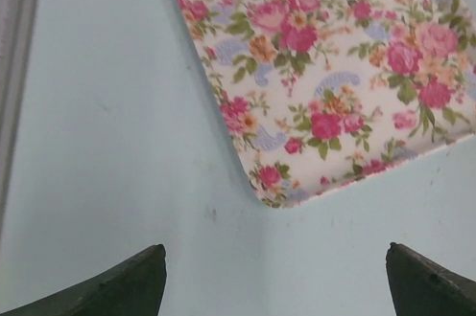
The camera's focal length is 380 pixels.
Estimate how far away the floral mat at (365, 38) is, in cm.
30.6
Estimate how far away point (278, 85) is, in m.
0.306
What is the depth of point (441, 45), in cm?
30.7
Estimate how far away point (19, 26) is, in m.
0.329
